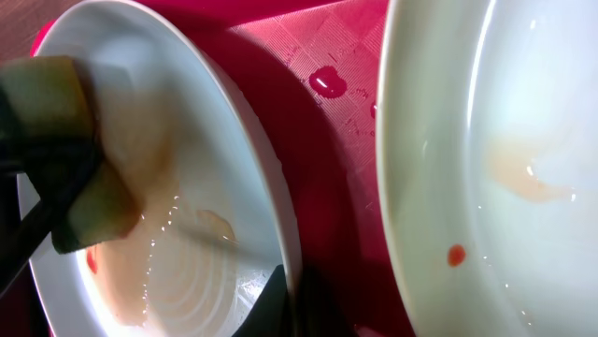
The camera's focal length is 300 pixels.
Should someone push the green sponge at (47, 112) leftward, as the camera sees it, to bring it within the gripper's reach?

no

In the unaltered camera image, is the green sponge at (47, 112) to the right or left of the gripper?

left

